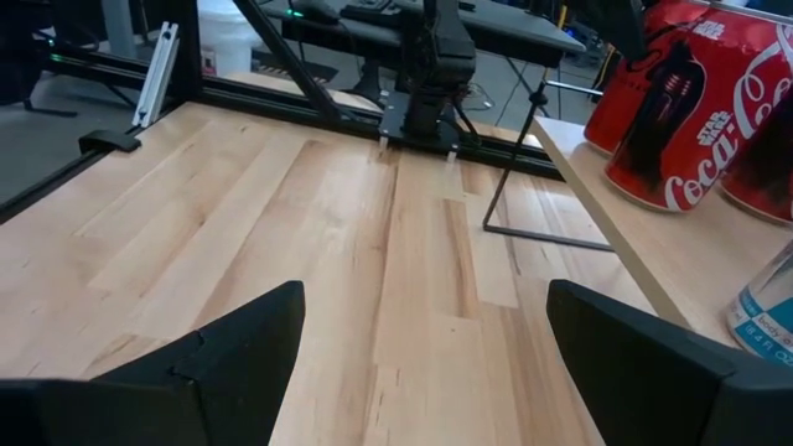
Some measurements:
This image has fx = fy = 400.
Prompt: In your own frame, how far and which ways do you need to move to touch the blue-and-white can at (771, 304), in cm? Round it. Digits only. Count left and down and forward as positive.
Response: (-15, 4, 5)

